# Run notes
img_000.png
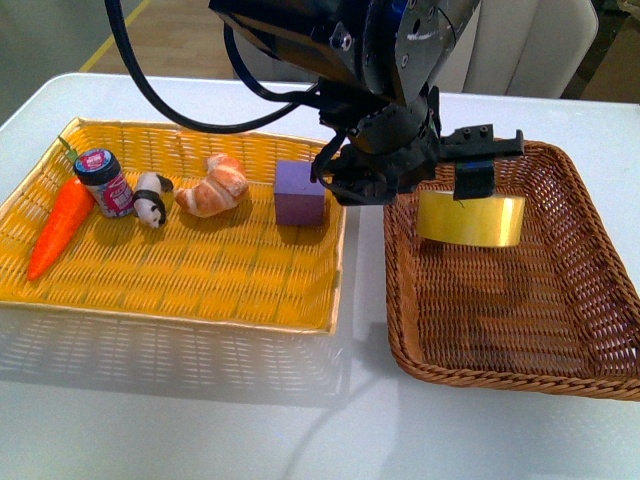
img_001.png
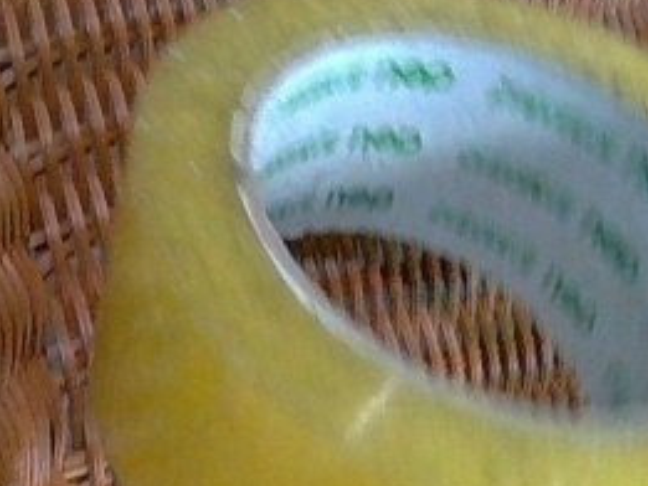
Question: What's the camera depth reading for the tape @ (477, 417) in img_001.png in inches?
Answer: 4.9

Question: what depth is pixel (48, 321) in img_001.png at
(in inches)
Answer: 7.4

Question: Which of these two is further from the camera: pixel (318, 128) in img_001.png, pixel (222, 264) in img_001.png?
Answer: pixel (318, 128) in img_001.png

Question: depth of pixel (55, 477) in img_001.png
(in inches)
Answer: 7.1

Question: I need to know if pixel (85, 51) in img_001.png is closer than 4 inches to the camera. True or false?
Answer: False

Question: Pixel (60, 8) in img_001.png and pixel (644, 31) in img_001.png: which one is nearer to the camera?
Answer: pixel (60, 8) in img_001.png

